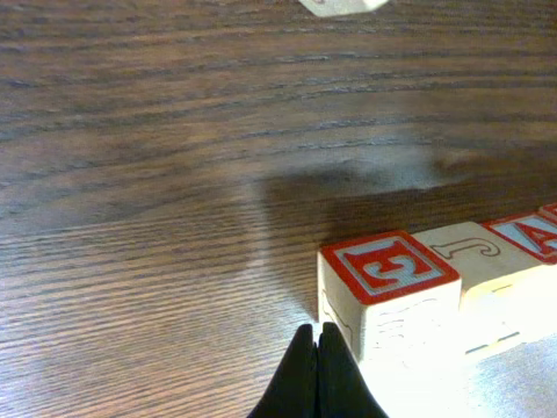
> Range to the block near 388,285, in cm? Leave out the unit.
9.6
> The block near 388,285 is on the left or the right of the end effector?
right
